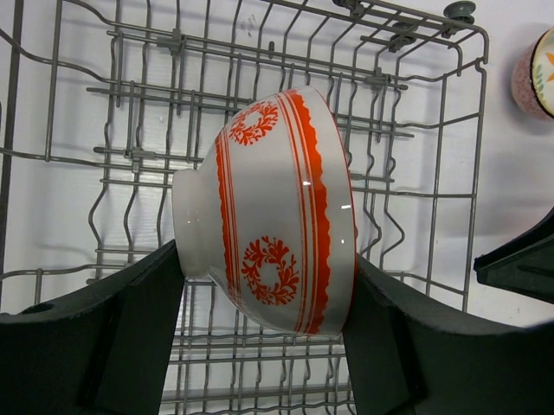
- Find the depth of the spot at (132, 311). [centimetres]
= 8.9
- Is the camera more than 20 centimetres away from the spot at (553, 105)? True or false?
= True.
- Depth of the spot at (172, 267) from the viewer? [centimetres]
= 12.3
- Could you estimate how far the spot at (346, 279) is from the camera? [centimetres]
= 11.2
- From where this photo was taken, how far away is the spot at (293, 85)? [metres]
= 0.385
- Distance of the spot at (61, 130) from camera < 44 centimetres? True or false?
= True.
